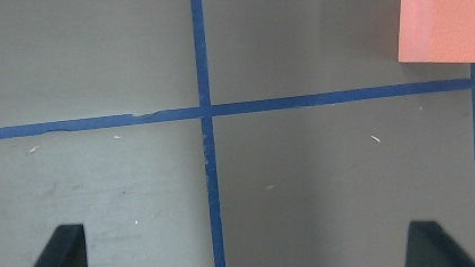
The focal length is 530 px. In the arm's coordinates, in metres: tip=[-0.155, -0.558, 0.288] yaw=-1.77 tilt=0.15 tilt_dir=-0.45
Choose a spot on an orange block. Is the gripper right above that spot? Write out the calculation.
Orange block: at (452, 23)
Going straight down, the gripper lands at: (216, 129)
Gap right in the picture ≈ 0.178 m
Gap up in the picture ≈ 0.085 m
Picture right, in the arm's axes = (cos(yaw), sin(yaw)) = (cos(-1.77), sin(-1.77)) = (-0.198, -0.980)
Picture up, in the arm's axes = (-sin(yaw), cos(yaw)) = (0.980, -0.198)
Move = gap right · picture right + gap up · picture up = 0.178 · (-0.198, -0.980) + 0.085 · (0.980, -0.198) = (0.048, -0.191) m
Target = tip + move = (-0.155, -0.558) + (0.048, -0.191) = (-0.107, -0.749) m
Length of the move = √(0.048² + (-0.191)²) = 0.197 m
Lined up (within 0.02 m)? 0.197 ≥ 0.02, so no
